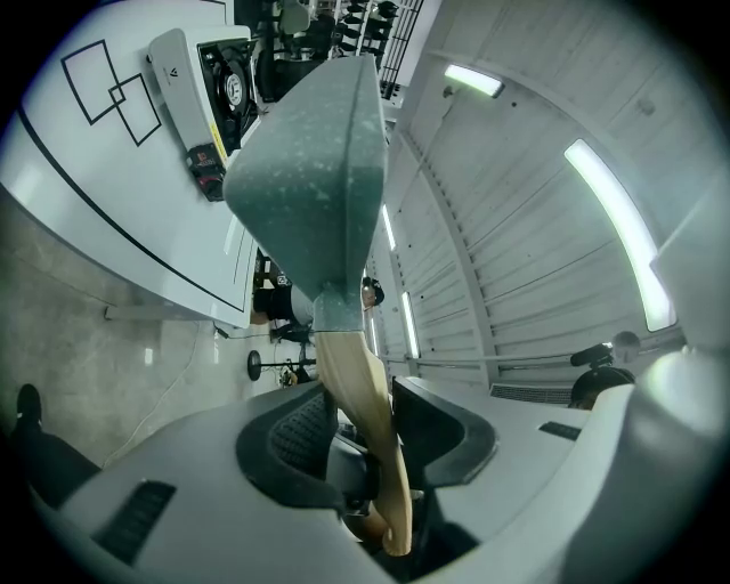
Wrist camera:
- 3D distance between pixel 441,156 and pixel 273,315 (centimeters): 339
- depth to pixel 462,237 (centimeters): 221
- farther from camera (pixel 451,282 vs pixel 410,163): pixel 410,163
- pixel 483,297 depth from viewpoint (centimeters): 193
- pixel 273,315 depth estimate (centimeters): 150
